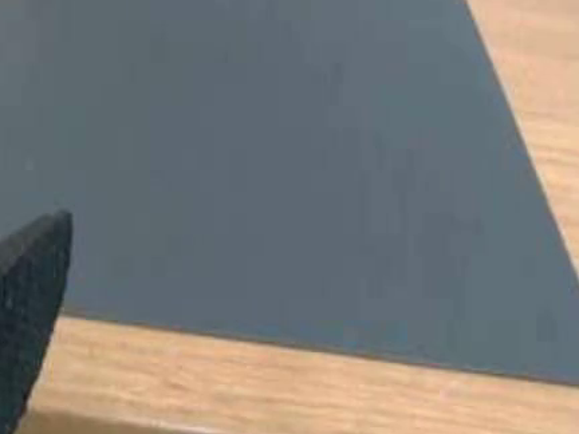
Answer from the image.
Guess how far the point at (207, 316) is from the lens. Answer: About 0.255 m.
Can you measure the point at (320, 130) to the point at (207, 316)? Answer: About 0.131 m.
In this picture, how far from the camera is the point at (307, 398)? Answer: About 0.235 m.
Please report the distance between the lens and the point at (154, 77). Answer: About 0.374 m.
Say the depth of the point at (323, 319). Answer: About 0.262 m.
